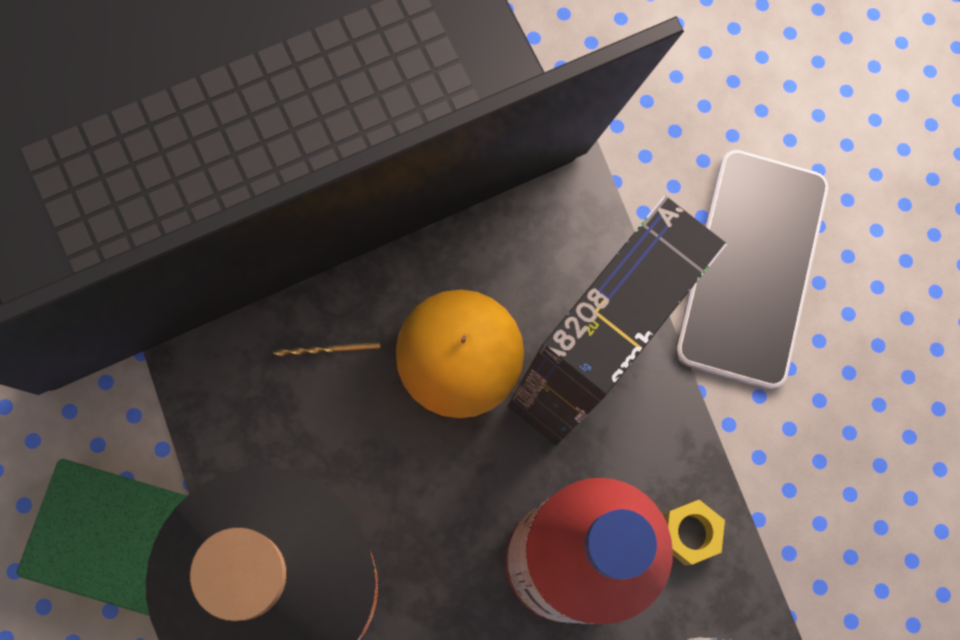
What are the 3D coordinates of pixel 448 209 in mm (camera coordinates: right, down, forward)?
(-19, -65, 749)

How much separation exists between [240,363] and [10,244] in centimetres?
15.1

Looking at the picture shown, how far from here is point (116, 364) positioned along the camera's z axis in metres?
0.743

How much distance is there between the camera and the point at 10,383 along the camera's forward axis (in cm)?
65.1

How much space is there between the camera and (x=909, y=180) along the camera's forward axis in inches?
31.66

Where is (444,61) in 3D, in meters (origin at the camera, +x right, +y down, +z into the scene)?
(-0.022, -0.160, 0.785)

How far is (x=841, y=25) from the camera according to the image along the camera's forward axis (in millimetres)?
825

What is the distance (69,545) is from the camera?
0.693 m

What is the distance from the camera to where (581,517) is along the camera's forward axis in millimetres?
583

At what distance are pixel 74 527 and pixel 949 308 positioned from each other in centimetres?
53.5

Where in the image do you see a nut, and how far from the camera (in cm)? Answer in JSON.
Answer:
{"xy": [709, 524], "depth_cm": 73.2}

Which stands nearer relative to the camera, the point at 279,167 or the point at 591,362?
the point at 591,362

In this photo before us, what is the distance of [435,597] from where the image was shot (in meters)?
0.725

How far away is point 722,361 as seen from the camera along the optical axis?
0.759 m

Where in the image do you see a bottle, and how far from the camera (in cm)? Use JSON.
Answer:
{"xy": [257, 570], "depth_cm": 41.9}

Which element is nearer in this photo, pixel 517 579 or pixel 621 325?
pixel 621 325

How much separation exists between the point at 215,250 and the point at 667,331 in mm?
311

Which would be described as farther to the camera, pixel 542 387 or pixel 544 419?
pixel 544 419

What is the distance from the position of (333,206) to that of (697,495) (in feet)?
0.974
